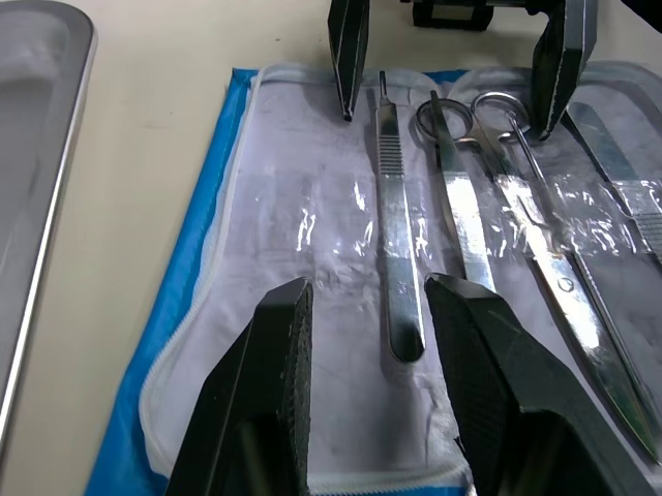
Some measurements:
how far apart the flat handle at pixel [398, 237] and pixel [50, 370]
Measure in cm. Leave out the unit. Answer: 10.9
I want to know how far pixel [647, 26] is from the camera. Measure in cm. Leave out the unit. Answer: 19.3
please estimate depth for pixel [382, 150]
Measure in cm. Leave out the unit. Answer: 14.8
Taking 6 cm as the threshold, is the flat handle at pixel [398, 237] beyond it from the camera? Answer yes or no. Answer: yes
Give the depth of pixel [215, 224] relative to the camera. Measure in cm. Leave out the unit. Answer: 13.2
